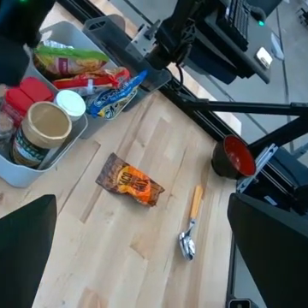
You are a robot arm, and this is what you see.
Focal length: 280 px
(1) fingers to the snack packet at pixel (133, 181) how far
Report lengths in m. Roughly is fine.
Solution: around 0.41 m
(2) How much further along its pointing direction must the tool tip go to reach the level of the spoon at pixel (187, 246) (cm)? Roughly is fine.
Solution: around 33 cm
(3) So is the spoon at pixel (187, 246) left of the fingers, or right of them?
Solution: right
